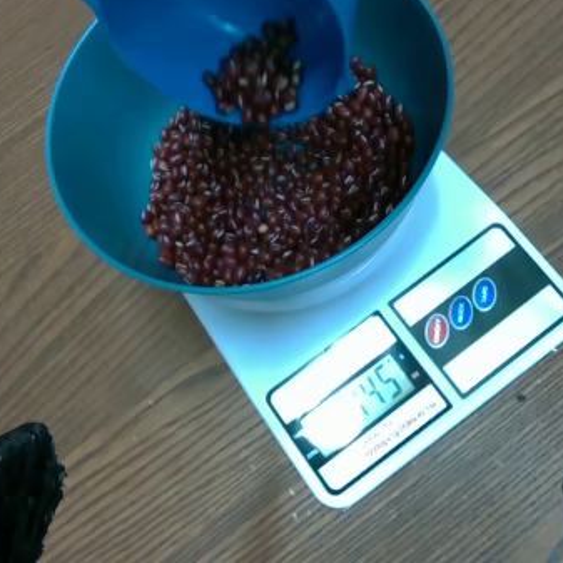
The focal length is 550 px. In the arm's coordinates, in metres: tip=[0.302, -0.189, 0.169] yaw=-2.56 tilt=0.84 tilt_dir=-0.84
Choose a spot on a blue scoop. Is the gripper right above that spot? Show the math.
Blue scoop: at (179, 9)
Spot straight below the gripper: (379, 469)
Gap right in the picture ≈ -0.063 m
Gap up in the picture ≈ 0.157 m
Picture right, in the arm's axes = (cos(yaw), sin(yaw)) = (cos(-2.56), sin(-2.56)) = (-0.836, -0.549)
Picture up, in the arm's axes = (-sin(yaw), cos(yaw)) = (0.549, -0.836)
Move = gap right × picture right + gap up × picture up = -0.063 × (-0.836, -0.549) + 0.157 × (0.549, -0.836) = (0.139, -0.097) m
Target = tip + move = (0.302, -0.189) + (0.139, -0.097) = (0.441, -0.286) m
Length of the move = √(0.139² + (-0.097)²) = 0.169 m
Lined up (within 0.02 m)? 0.169 ≥ 0.02, so no
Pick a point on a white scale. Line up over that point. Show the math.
White scale: at (380, 360)
Spot straight below the gripper: (379, 469)
Gap right in the picture ≈ 0.002 m
Gap up in the picture ≈ 0.048 m
Picture right, in the arm's axes = (cos(yaw), sin(yaw)) = (cos(-2.56), sin(-2.56)) = (-0.836, -0.549)
Picture up, in the arm's axes = (-sin(yaw), cos(yaw)) = (0.549, -0.836)
Move = gap right × picture right + gap up × picture up = 0.002 × (-0.836, -0.549) + 0.048 × (0.549, -0.836) = (0.025, -0.041) m
Target = tip + move = (0.302, -0.189) + (0.025, -0.041) = (0.327, -0.230) m
Length of the move = √(0.025² + (-0.041)²) = 0.048 m
Lined up before the move (within 0.02 m)? 0.048 ≥ 0.02, so no
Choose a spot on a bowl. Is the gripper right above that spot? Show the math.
Bowl: at (109, 114)
Spot straight below the gripper: (379, 469)
Gap right in the picture ≈ -0.118 m
Gap up in the picture ≈ 0.153 m
Picture right, in the arm's axes = (cos(yaw), sin(yaw)) = (cos(-2.56), sin(-2.56)) = (-0.836, -0.549)
Picture up, in the arm's axes = (-sin(yaw), cos(yaw)) = (0.549, -0.836)
Move = gap right × picture right + gap up × picture up = -0.118 × (-0.836, -0.549) + 0.153 × (0.549, -0.836) = (0.183, -0.063) m
Target = tip + move = (0.302, -0.189) + (0.183, -0.063) = (0.485, -0.252) m
Length of the move = √(0.183² + (-0.063)²) = 0.194 m
Lined up (within 0.02 m)? 0.194 ≥ 0.02, so no
